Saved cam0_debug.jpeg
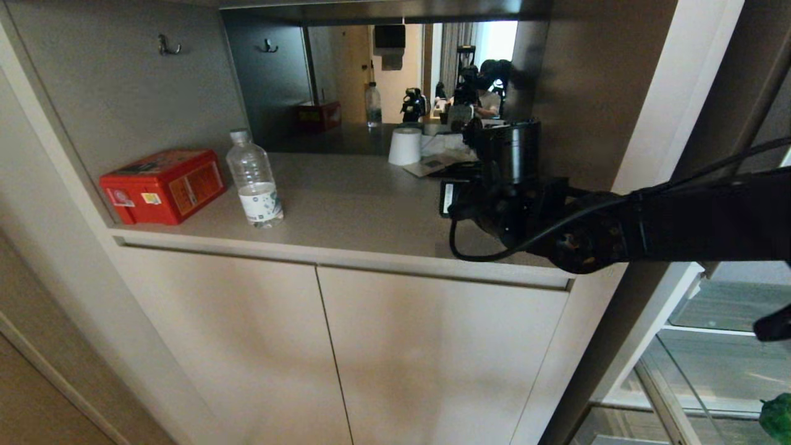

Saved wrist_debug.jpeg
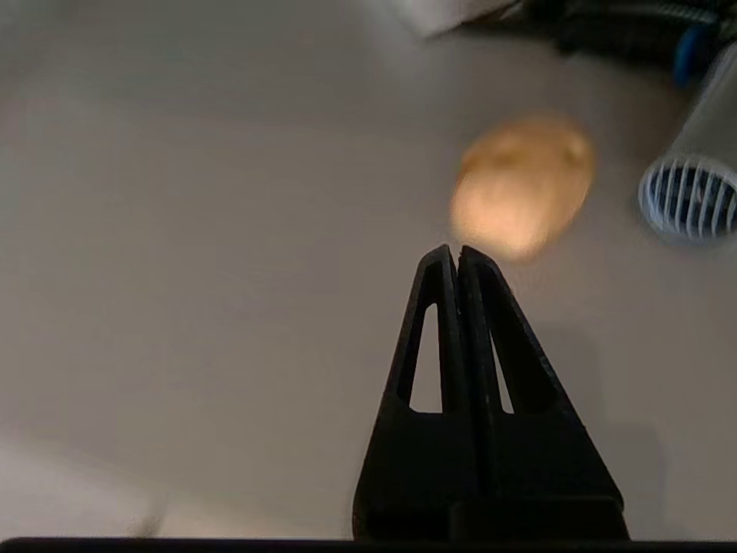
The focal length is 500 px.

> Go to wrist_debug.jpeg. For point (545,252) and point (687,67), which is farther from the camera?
point (687,67)
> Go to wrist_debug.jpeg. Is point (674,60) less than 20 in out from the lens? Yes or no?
yes
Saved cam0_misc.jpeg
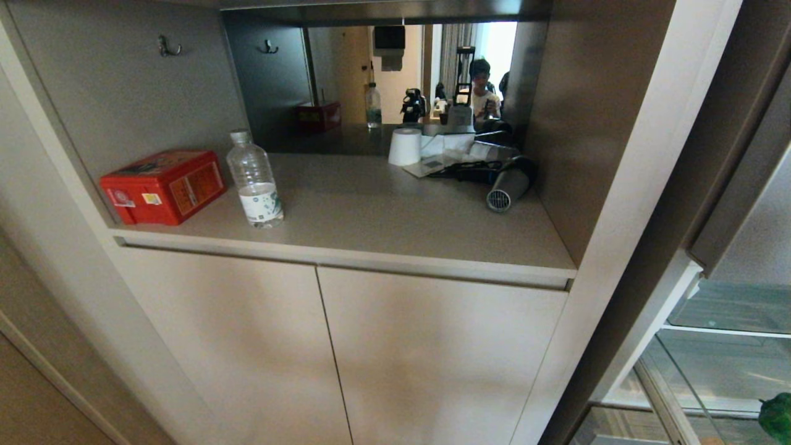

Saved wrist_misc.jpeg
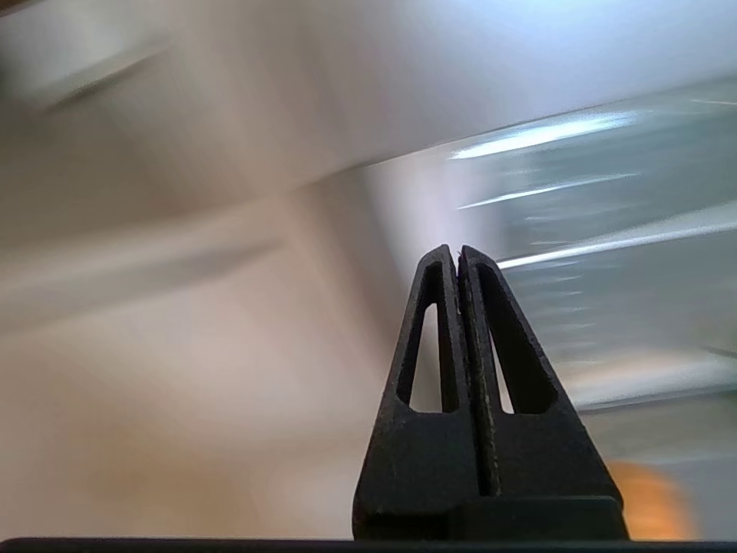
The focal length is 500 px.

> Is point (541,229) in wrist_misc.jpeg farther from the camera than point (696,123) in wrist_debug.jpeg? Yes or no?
yes
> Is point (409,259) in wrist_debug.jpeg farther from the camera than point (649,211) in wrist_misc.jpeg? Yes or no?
no
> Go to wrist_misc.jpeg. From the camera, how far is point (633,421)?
roughly 18.8 in
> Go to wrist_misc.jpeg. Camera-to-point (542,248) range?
roughly 16.9 in
